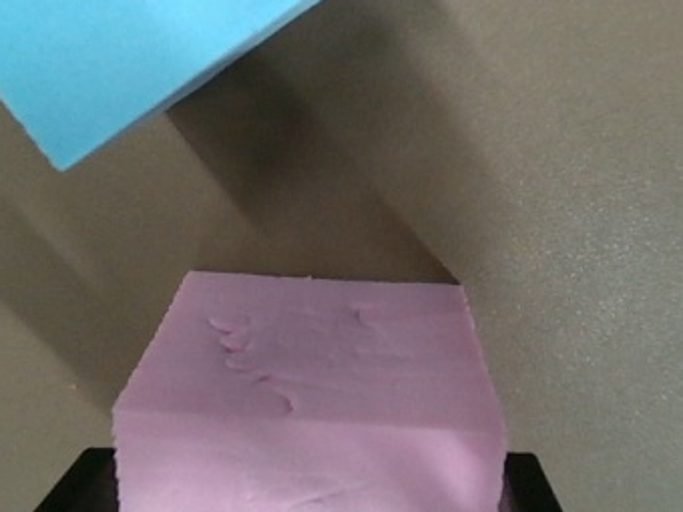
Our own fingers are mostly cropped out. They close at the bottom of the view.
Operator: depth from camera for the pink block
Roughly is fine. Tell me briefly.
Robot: Close to 123 mm.
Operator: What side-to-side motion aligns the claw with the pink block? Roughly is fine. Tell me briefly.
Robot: I'd say 4 mm right.
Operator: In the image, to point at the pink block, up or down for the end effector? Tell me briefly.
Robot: Shift up, then it points at the pink block.
